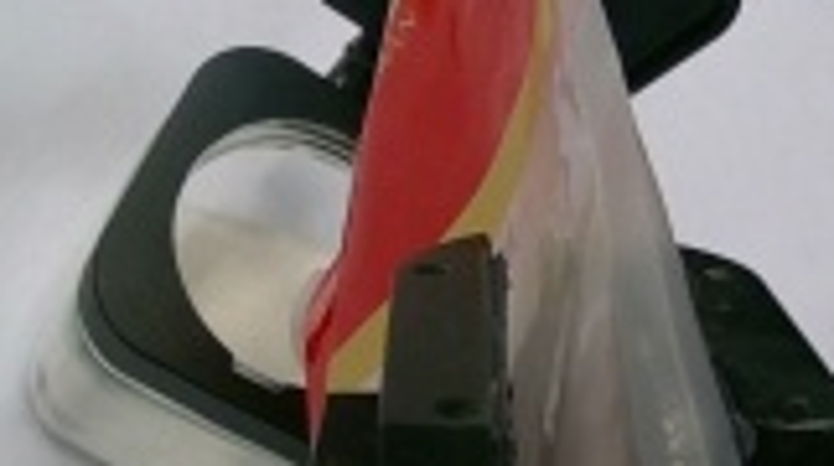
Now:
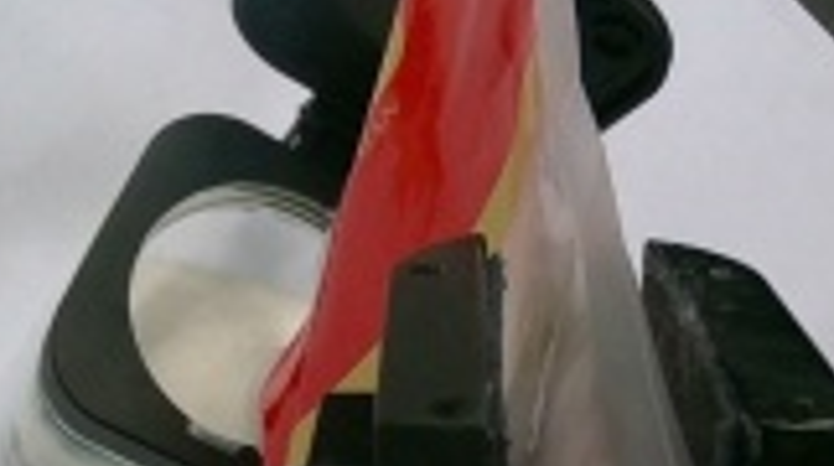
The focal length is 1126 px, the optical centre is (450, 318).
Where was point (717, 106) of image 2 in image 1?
[742, 75]
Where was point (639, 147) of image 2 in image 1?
[671, 113]
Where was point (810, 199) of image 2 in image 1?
[831, 175]
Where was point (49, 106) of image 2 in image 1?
[77, 46]
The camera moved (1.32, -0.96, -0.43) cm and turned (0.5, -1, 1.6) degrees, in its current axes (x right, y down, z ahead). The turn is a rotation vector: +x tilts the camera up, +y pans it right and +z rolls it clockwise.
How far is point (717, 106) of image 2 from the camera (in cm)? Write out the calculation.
Match in image 1: (742, 75)
Lens distortion: small
With the camera's turn undone = (742, 75) rotated by (-0.5, 1, -1.6) degrees = (756, 76)
Parallax in x = 756 - 717 = 39 px
Pixels from centre = 756 - 450 = 306 px
Depth = (focal length * move right - pixels from centre * move ahead) / parallax = (1126 * 1.32 - 306 * (-0.43)) / 39 = (1486.32 - (-131.58)) / 39 = 1617.9 / 39 = 41.5 cm
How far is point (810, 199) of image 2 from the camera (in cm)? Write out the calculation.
Match in image 1: (831, 175)
Lens distortion: small
With the camera's turn undone = (831, 175) rotated by (-0.5, 1, -1.6) degrees = (849, 173)
Parallax in x = 849 - 810 = 39 px
Pixels from centre = 849 - 450 = 399 px
Depth = (focal length * move right - pixels from centre * move ahead) / parallax = (1126 * 1.32 - 399 * (-0.43)) / 39 = (1486.32 - (-171.57)) / 39 = 1657.89 / 39 = 42.5 cm
